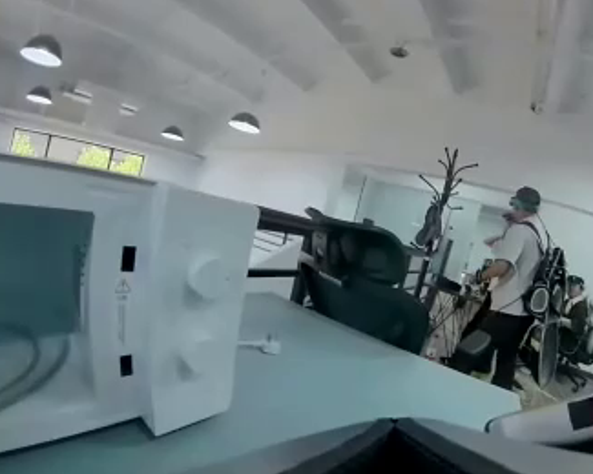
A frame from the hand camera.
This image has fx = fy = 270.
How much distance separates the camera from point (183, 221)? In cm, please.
24.4
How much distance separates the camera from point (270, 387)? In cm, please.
39.3
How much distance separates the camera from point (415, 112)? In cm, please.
411.3
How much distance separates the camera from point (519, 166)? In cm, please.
303.3
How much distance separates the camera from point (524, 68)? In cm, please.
255.1
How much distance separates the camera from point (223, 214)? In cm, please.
26.8
